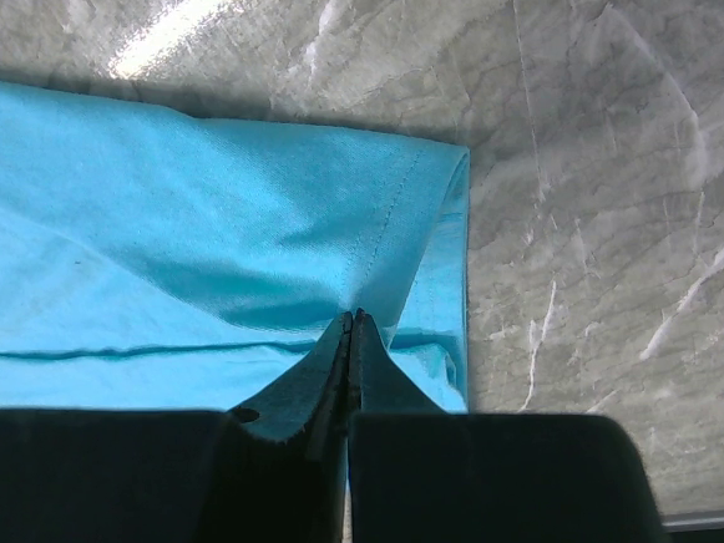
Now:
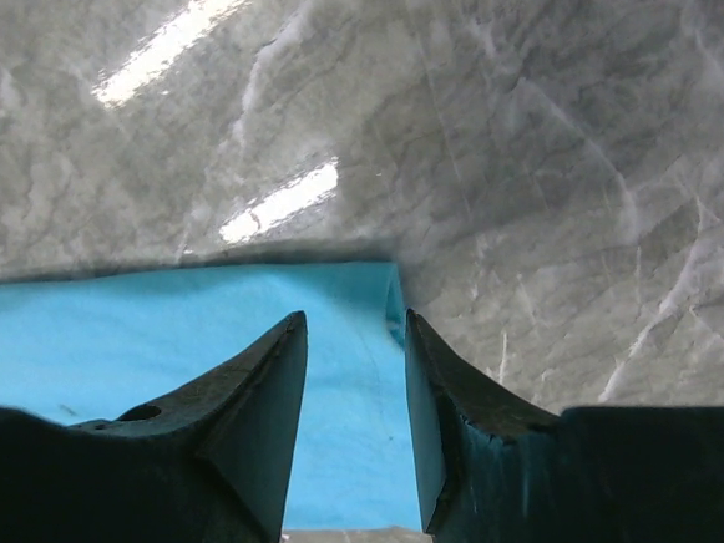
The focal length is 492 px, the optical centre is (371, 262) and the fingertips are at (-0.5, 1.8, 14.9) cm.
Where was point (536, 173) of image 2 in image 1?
[609, 109]
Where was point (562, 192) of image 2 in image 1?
[633, 130]
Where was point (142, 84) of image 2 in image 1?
[218, 0]
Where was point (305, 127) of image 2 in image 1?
[380, 52]
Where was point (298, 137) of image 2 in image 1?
[371, 63]
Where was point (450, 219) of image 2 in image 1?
[515, 157]
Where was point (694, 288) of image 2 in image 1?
out of view
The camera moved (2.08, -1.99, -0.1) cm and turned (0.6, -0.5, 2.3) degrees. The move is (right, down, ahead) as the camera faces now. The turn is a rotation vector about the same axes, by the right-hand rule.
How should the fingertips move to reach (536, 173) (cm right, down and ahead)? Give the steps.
Same point in image 1: (609, 109)
Lens distortion: small
Corrected for the turn = (609, 109) rotated by (-0.6, 0.5, -2.3) degrees = (607, 104)
Shift in x = 607 - 536 = 71 px
Pixels from centre = 607 - 371 = 236 px
Depth = (focal length * move right - pixels from centre * move ahead) / shift = (492 * 2.08 - 236 * (-0.1)) / 71 = (1023.36 - (-23.6)) / 71 = 1046.96 / 71 = 14.7 cm
Right of the camera = (x - centre x) * depth / focal length = (536 - 371) * 14.7 / 492 = 4.9 cm
Down from the camera = (y - centre y) * depth / focal length = (173 - 262) * 14.7 / 492 = -2.7 cm
From the fingertips = (right, down, depth) - fingertips = (4.9, -2.7, 14.7) - (-0.5, 1.8, 14.9) = (5.4, -4.5, -0.2) cm
Between the fingers? no
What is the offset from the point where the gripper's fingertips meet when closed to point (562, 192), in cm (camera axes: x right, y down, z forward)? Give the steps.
Same point in image 1: (633, 130)
Lens distortion: small
Corrected for the turn = (633, 130) rotated by (-0.6, 0.5, -2.3) degrees = (632, 124)
Shift in x = 632 - 562 = 70 px
Pixels from centre = 632 - 371 = 261 px
Depth = (focal length * move right - pixels from centre * move ahead) / shift = (492 * 2.08 - 261 * (-0.1)) / 70 = (1023.36 - (-26.1)) / 70 = 1049.46 / 70 = 15.0 cm
Right of the camera = (x - centre x) * depth / focal length = (562 - 371) * 15.0 / 492 = 5.8 cm
Down from the camera = (y - centre y) * depth / focal length = (192 - 262) * 15.0 / 492 = -2.1 cm
From the fingertips = (right, down, depth) - fingertips = (5.8, -2.1, 15.0) - (-0.5, 1.8, 14.9) = (6.3, -3.9, 0.1) cm
Between the fingers? no
